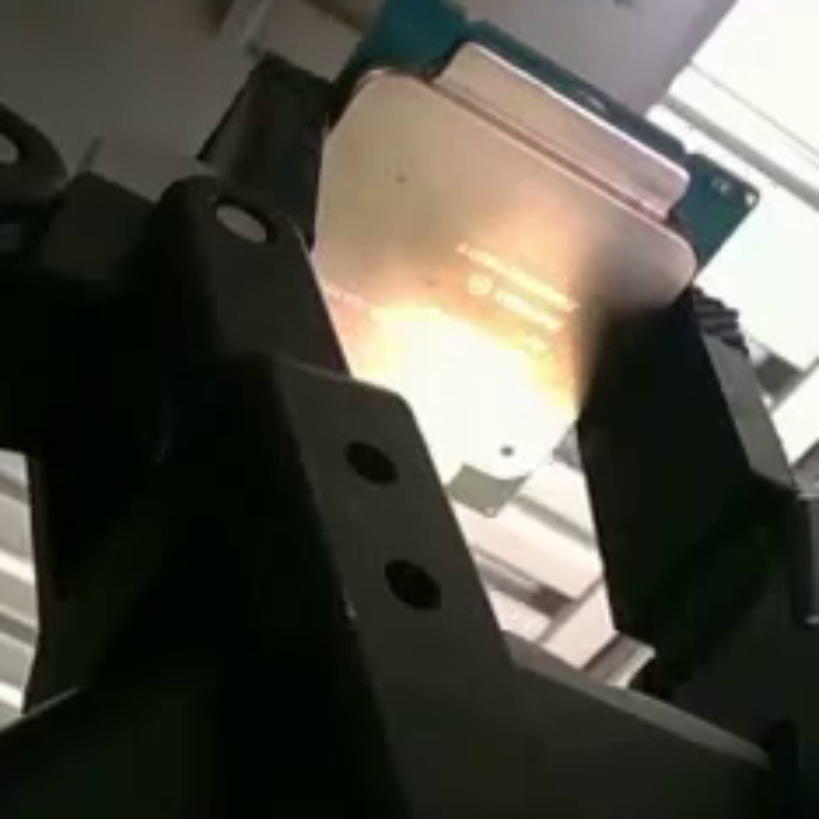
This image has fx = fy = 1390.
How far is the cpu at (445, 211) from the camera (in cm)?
14.2
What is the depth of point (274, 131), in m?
0.131
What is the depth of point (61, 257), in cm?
10.5
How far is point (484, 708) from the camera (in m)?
0.072
